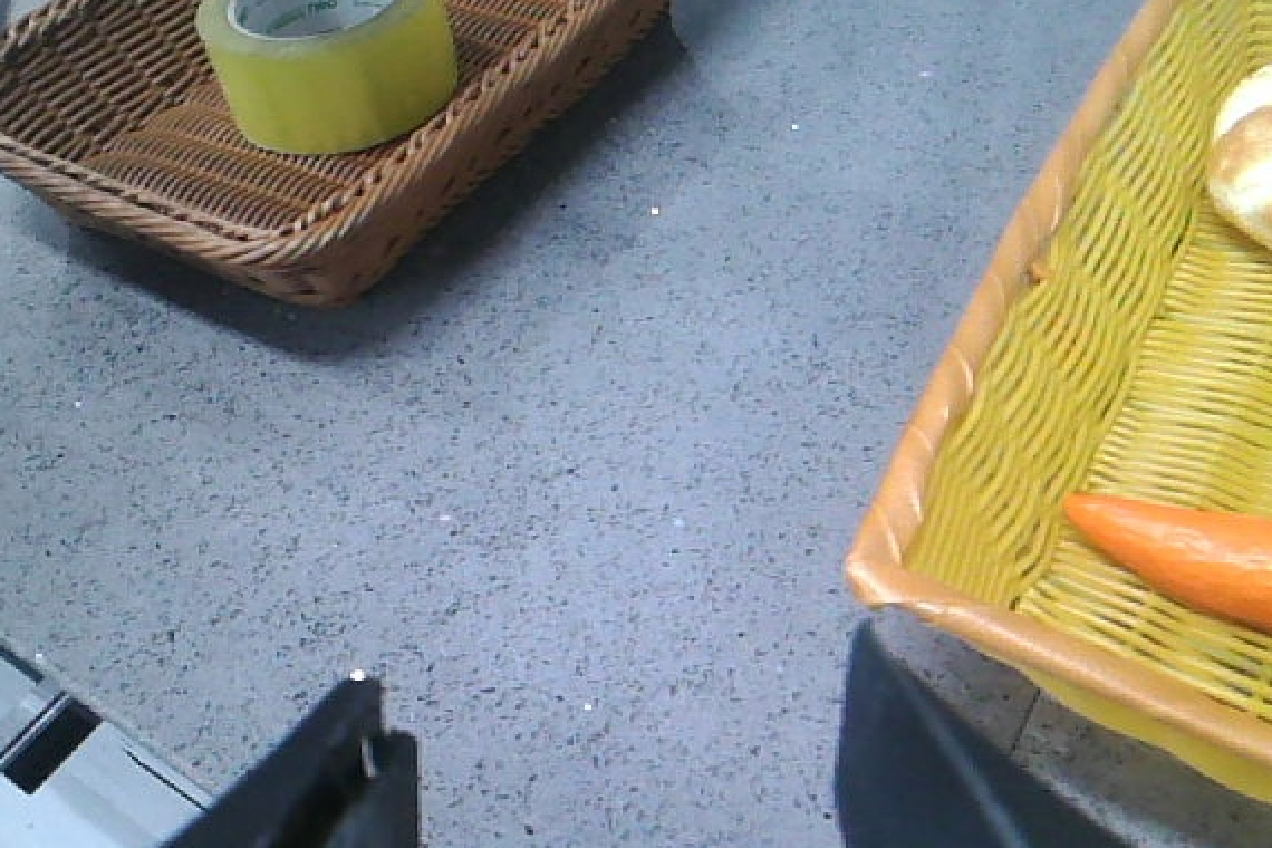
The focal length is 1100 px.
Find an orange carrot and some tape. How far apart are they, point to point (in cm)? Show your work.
Orange carrot: at (1241, 567), depth ≈ 29.4 cm
Tape: at (324, 36), depth ≈ 47.3 cm
Gap across the image ≈ 35.4 cm
Depth gap = 47.3 − 29.4 = 17.9 cm
Distance = √(gap across the image² + depth gap²) = √(35.4² + 17.9²) = 39.7 cm
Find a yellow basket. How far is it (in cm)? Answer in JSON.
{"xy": [1132, 355], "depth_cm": 37.8}
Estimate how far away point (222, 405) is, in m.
0.427
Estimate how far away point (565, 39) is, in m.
0.455
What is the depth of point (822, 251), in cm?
45.0
